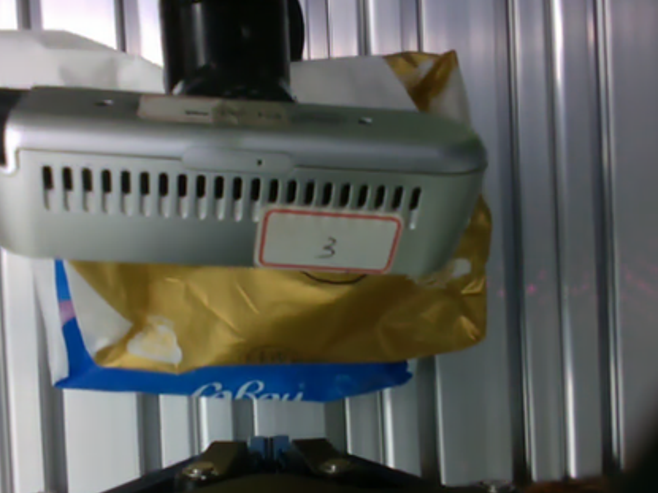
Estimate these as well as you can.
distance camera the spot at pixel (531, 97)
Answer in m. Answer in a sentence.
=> Relative to the camera, the spot at pixel (531, 97) sits at a depth of 0.316 meters.
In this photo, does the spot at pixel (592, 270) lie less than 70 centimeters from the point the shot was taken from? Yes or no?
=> yes
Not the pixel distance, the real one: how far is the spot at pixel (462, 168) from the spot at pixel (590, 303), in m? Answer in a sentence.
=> The estimated distance from the spot at pixel (590, 303) to the spot at pixel (462, 168) is 0.221 meters.
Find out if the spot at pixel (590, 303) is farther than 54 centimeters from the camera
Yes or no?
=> no
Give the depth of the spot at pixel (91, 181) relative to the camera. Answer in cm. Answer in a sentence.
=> Seen from the camera, the spot at pixel (91, 181) lies at a depth of 11.4 centimeters.
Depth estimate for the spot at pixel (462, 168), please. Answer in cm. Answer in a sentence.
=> Looking through the camera, the spot at pixel (462, 168) is about 12.3 centimeters away.
